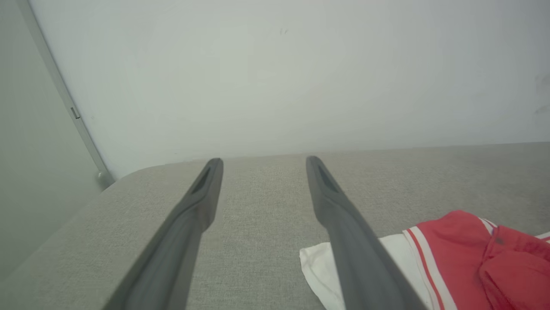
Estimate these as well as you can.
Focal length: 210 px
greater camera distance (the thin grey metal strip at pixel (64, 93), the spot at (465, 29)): thin grey metal strip at pixel (64, 93)
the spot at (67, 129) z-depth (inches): 23.6
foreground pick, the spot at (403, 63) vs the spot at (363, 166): spot at (363, 166)
